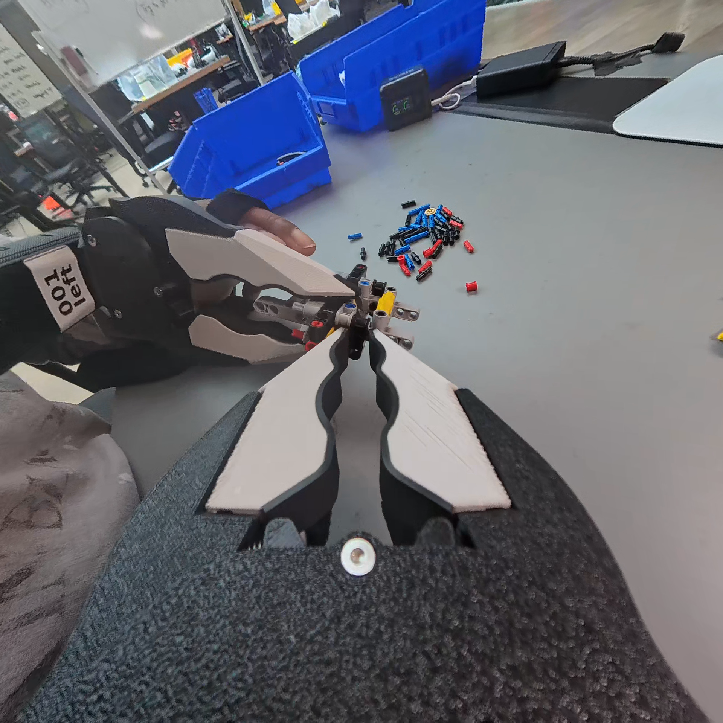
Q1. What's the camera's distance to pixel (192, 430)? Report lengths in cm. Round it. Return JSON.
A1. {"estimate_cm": 26}

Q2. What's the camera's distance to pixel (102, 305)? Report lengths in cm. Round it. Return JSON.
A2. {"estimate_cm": 19}

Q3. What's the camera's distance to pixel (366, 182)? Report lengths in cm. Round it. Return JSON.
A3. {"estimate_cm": 43}

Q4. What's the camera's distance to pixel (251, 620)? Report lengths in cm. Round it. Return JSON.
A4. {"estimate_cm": 4}

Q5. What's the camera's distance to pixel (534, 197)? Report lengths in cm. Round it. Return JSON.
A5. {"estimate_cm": 29}

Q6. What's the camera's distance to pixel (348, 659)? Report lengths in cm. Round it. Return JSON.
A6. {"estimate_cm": 4}

